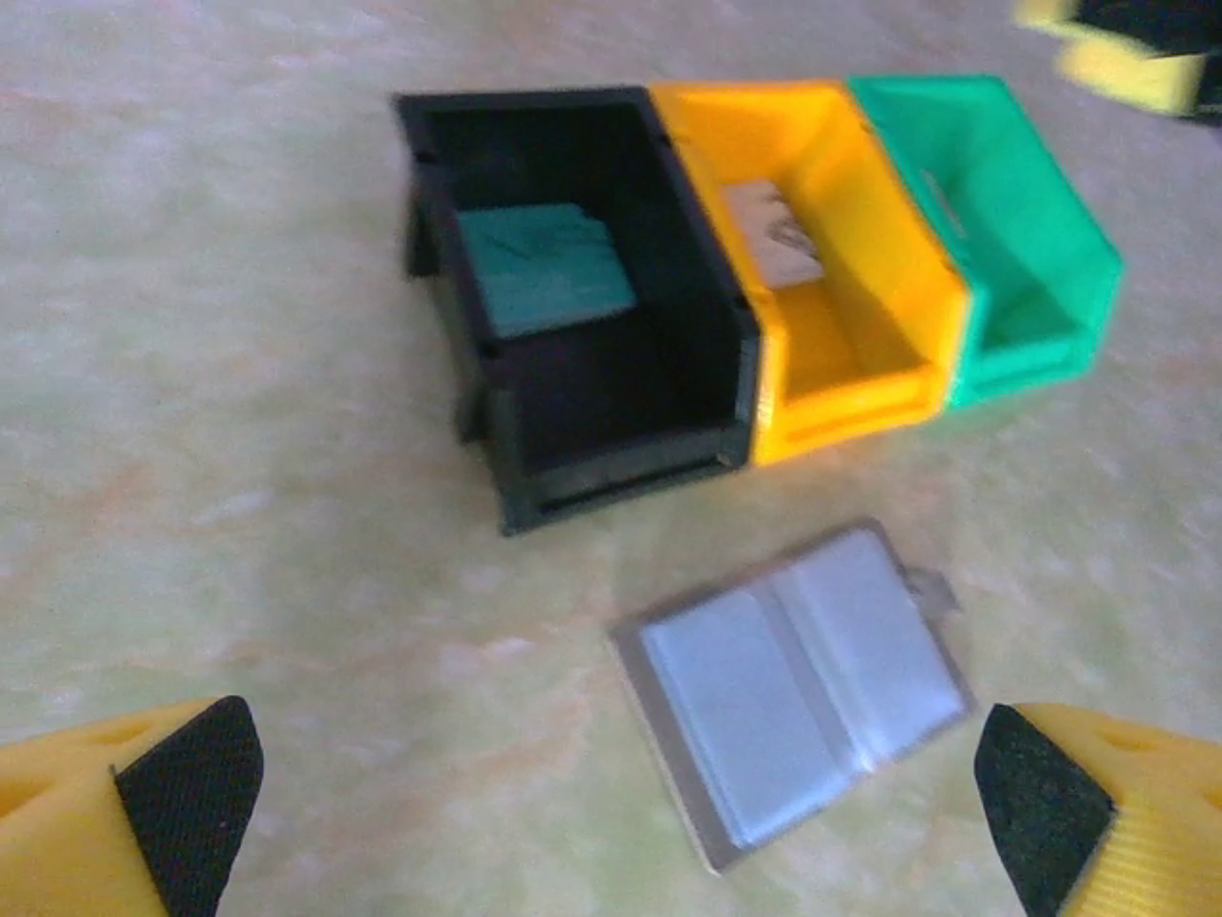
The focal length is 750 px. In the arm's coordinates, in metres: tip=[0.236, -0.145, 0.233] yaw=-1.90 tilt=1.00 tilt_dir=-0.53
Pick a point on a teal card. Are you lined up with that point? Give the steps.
Teal card: pixel (545, 268)
Going straight down, the gripper lands at: (448, 777)
Offset right in the picture ≈ 0.019 m
Offset up in the picture ≈ 0.234 m
Picture right, in the arm's axes = (cos(yaw), sin(yaw)) = (cos(-1.90), sin(-1.90)) = (-0.323, -0.946)
Picture up, in the arm's axes = (-sin(yaw), cos(yaw)) = (0.946, -0.323)
Move = offset right · picture right + offset up · picture up = 0.019 · (-0.323, -0.946) + 0.234 · (0.946, -0.323) = (0.215, -0.094) m
Goal = tip + move = (0.236, -0.145) + (0.215, -0.094) = (0.451, -0.239) m
Distance to move = √(0.215² + (-0.094)²) = 0.235 m
Lined up (within 0.02 m)? 0.235 ≥ 0.02, so no
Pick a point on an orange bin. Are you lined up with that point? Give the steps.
Orange bin: pixel (850, 411)
Going straight down, the gripper lands at: (448, 777)
Offset right in the picture ≈ 0.169 m
Offset up in the picture ≈ 0.165 m
Picture right, in the arm's axes = (cos(yaw), sin(yaw)) = (cos(-1.90), sin(-1.90)) = (-0.323, -0.946)
Picture up, in the arm's axes = (-sin(yaw), cos(yaw)) = (0.946, -0.323)
Move = offset right · picture right + offset up · picture up = 0.169 · (-0.323, -0.946) + 0.165 · (0.946, -0.323) = (0.102, -0.213) m
Goal = tip + move = (0.236, -0.145) + (0.102, -0.213) = (0.338, -0.358) m
Distance to move = √(0.102² + (-0.213)²) = 0.236 m
Lined up (within 0.02 m)? 0.236 ≥ 0.02, so no
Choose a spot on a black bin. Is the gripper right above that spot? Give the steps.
Black bin: pixel (611, 469)
Going straight down, the gripper lands at: (448, 777)
Offset right in the picture ≈ 0.049 m
Offset up in the picture ≈ 0.117 m
Picture right, in the arm's axes = (cos(yaw), sin(yaw)) = (cos(-1.90), sin(-1.90)) = (-0.323, -0.946)
Picture up, in the arm's axes = (-sin(yaw), cos(yaw)) = (0.946, -0.323)
Move = offset right · picture right + offset up · picture up = 0.049 · (-0.323, -0.946) + 0.117 · (0.946, -0.323) = (0.095, -0.084) m
Goal = tip + move = (0.236, -0.145) + (0.095, -0.084) = (0.331, -0.229) m
Distance to move = √(0.095² + (-0.084)²) = 0.127 m
Lined up (within 0.02 m)? 0.127 ≥ 0.02, so no
